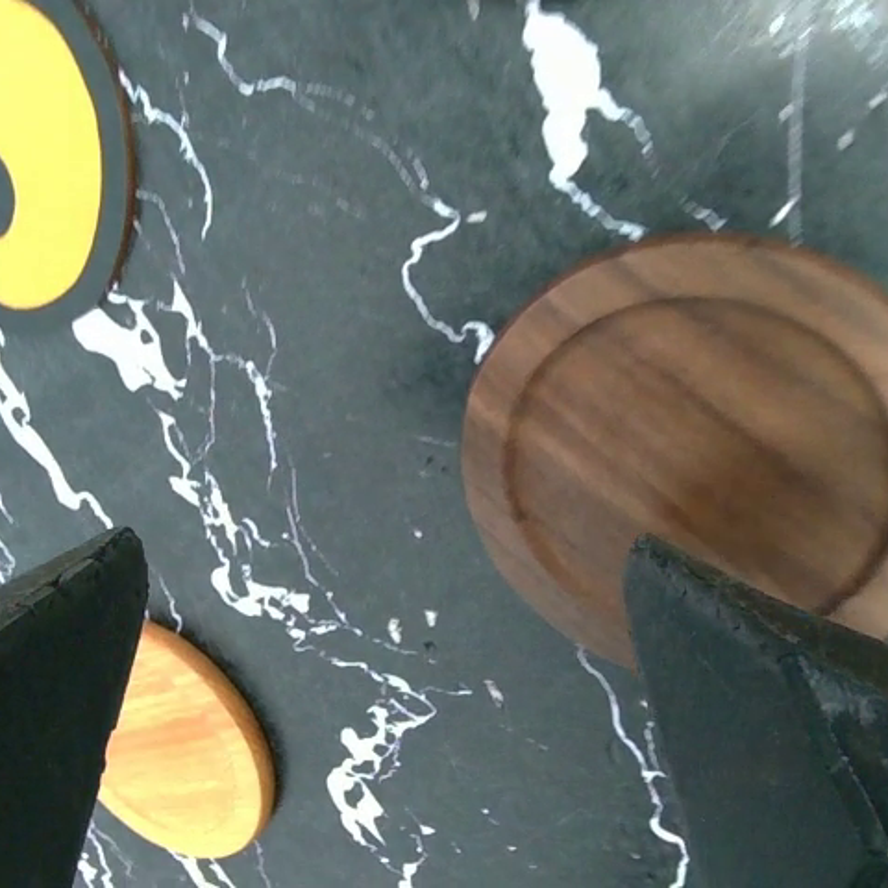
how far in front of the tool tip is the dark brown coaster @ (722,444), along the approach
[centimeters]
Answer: 1.2 cm
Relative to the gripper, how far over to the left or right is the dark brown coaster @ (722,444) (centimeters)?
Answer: 6.2 cm to the right
